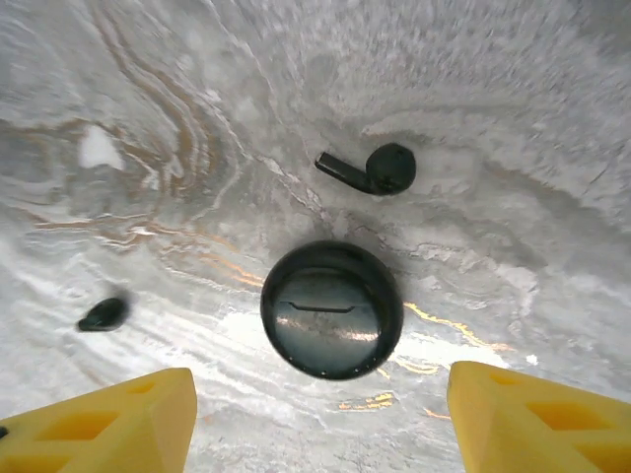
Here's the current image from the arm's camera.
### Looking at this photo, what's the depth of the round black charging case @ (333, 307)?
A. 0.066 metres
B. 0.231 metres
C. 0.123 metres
C.

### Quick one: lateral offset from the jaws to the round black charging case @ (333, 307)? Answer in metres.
right 0.004 metres

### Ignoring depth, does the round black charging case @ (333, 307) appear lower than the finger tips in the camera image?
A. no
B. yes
A.

